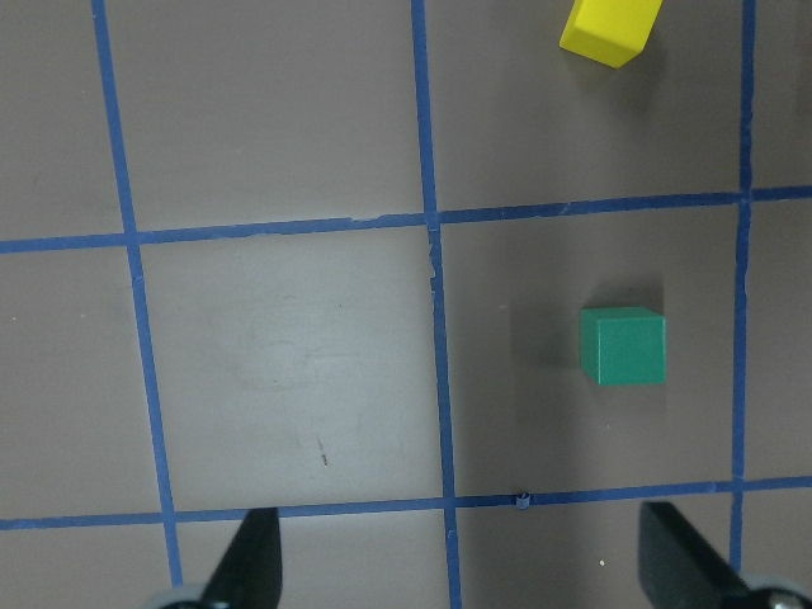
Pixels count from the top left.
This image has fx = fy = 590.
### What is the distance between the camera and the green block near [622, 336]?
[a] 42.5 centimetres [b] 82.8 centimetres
[a]

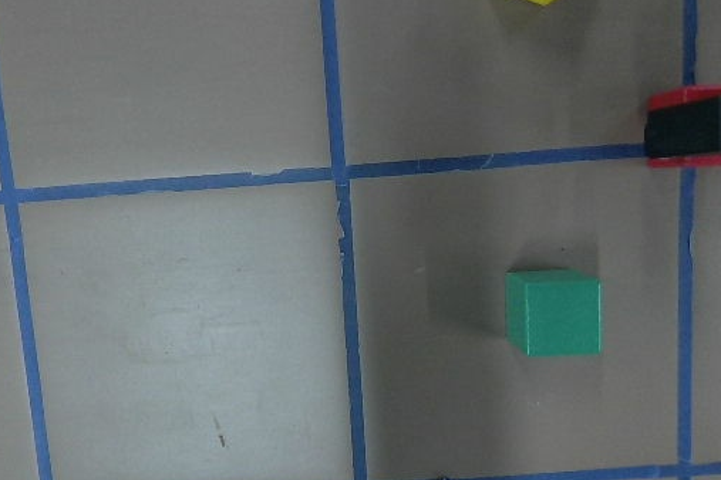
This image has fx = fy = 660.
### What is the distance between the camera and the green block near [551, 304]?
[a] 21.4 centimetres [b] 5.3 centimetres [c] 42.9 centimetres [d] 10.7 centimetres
[c]

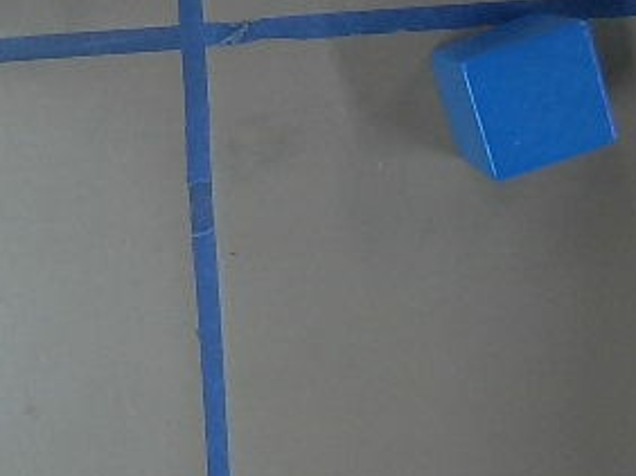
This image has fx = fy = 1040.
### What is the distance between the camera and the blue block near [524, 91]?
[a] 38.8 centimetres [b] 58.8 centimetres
[a]

